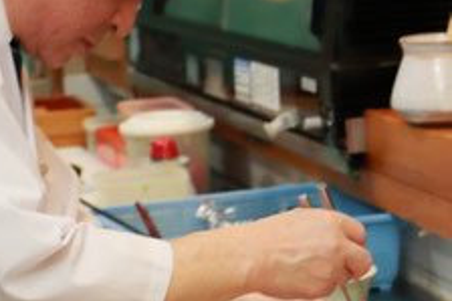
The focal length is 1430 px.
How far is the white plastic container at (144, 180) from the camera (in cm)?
348.9
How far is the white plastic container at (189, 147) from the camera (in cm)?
380.3
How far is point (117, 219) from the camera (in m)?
3.08
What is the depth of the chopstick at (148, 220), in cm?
284.5
